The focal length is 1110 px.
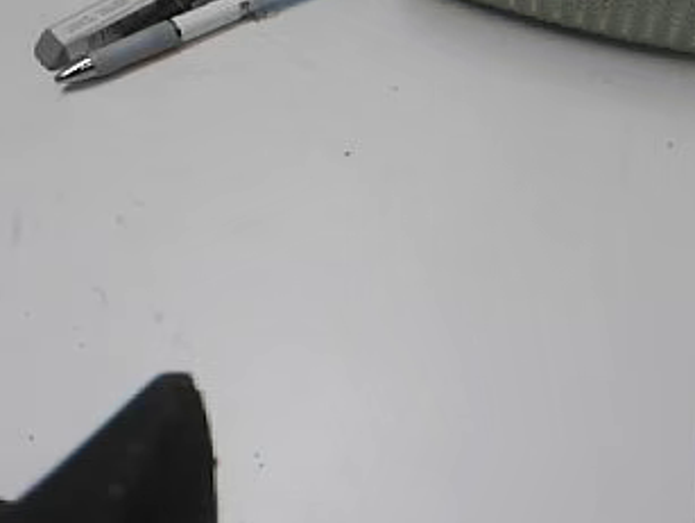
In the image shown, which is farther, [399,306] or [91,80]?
[91,80]

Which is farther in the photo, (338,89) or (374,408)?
(338,89)

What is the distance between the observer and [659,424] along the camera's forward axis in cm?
37.3

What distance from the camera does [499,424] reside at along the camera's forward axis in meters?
0.378

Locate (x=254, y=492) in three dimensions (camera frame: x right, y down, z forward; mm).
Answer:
(-29, 75, 370)

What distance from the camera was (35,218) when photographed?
44.3cm

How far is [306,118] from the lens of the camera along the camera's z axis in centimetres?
46.8

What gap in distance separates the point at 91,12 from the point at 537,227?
21.9 centimetres

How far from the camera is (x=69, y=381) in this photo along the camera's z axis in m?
0.399

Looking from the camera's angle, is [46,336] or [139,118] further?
[139,118]

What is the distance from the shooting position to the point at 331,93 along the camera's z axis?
0.476m

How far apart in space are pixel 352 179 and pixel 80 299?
0.112 metres

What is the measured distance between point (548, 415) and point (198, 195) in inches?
6.46

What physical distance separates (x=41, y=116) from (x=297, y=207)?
0.117 meters

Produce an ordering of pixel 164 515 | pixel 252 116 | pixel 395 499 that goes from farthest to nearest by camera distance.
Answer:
pixel 252 116, pixel 395 499, pixel 164 515

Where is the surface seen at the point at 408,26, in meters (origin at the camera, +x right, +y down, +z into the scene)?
(0.028, -0.107, 0.500)

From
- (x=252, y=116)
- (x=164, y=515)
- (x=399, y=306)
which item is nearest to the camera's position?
(x=164, y=515)

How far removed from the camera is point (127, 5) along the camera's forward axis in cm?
49.9

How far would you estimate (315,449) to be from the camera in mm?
377

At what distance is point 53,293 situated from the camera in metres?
0.421

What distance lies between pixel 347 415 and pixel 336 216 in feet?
0.287

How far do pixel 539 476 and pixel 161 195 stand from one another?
185 millimetres

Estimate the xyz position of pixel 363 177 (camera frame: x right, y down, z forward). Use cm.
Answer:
(0.6, -3.4, 44.7)
